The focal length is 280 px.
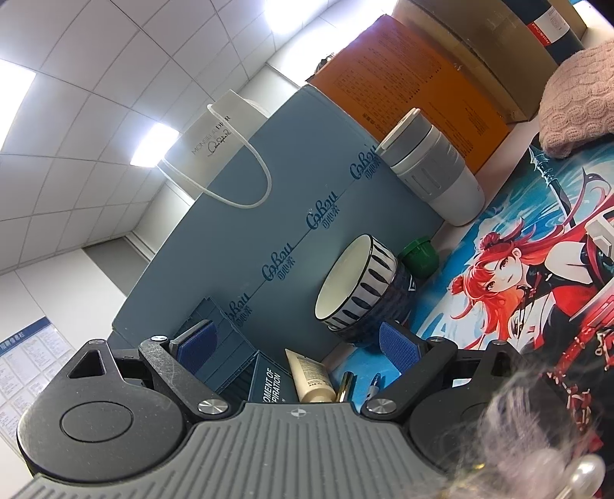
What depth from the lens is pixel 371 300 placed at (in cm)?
26.4

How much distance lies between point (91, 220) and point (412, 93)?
360.8 cm

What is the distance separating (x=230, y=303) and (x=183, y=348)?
27.3 cm

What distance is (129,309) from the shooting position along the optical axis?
36.9cm

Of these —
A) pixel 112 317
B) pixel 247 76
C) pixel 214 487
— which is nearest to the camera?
pixel 214 487

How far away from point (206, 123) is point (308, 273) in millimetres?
254

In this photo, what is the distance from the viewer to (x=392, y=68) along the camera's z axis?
1.152 feet

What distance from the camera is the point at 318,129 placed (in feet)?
1.138

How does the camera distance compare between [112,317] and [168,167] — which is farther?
[112,317]

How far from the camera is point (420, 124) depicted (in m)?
0.275

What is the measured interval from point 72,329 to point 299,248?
2809 millimetres

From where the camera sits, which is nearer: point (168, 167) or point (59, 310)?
point (168, 167)

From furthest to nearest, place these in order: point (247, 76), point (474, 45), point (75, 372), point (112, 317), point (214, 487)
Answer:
point (247, 76) > point (112, 317) > point (474, 45) > point (75, 372) > point (214, 487)

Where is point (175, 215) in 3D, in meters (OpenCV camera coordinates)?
(-1.826, -0.596, 4.067)

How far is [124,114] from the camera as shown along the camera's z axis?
205.3 centimetres

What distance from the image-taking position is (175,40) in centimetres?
177.9

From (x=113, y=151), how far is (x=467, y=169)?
3017mm

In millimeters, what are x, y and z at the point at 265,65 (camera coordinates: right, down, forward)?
(-444, -2744, 3495)

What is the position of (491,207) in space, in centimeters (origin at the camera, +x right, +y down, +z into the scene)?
(23.1, -5.7, 28.1)

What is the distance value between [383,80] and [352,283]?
0.310 metres

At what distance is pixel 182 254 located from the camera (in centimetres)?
36.1

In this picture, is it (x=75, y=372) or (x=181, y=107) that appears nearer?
(x=75, y=372)

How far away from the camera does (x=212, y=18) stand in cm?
186.7
